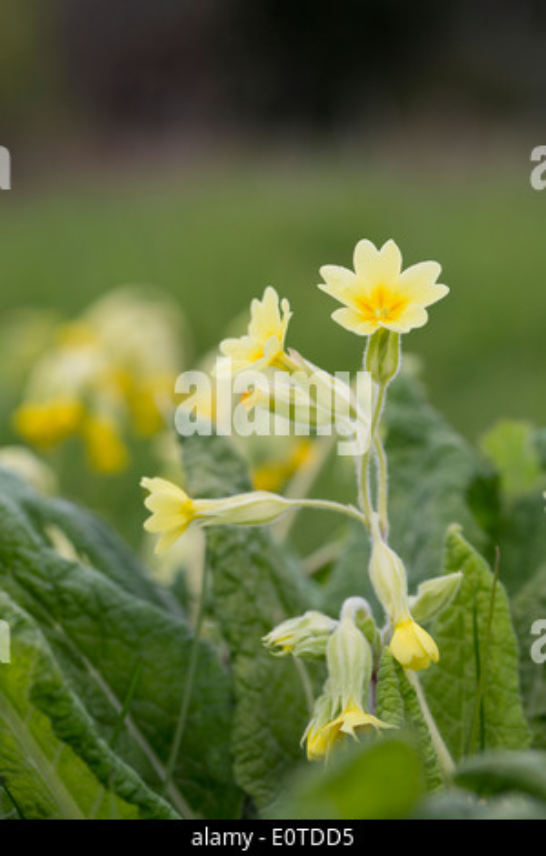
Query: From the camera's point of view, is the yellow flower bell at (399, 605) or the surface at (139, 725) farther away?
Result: surface at (139, 725)
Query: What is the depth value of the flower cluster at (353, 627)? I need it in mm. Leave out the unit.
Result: 306
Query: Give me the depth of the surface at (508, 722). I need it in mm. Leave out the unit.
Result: 339
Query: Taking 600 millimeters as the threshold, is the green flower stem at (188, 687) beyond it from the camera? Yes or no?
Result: No.
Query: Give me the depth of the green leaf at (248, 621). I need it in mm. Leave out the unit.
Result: 362
